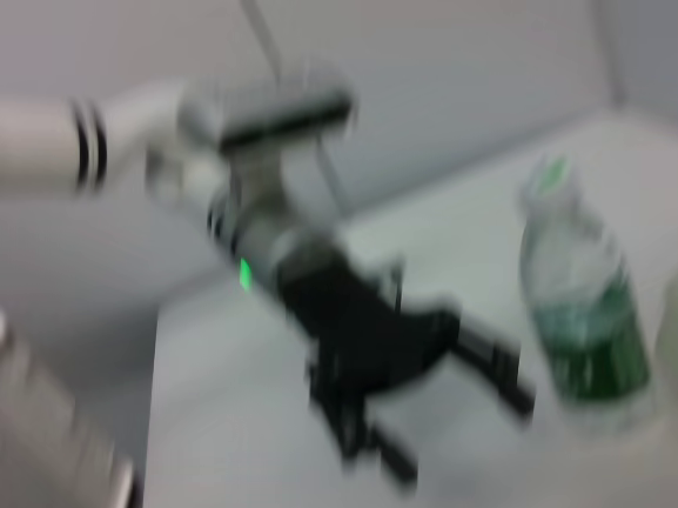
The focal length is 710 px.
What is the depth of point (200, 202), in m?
0.445
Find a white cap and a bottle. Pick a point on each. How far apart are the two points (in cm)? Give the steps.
White cap: pixel (549, 191), depth ≈ 36.1 cm
Bottle: pixel (572, 267), depth ≈ 37.8 cm
Gap across the image ≈ 4.2 cm
Depth gap = 37.8 − 36.1 = 1.7 cm
Straight-line distance = √(gap across the image² + depth gap²) = √(4.2² + 1.7²) = 4.5 cm
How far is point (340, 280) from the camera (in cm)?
39.4
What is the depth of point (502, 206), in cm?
72.1
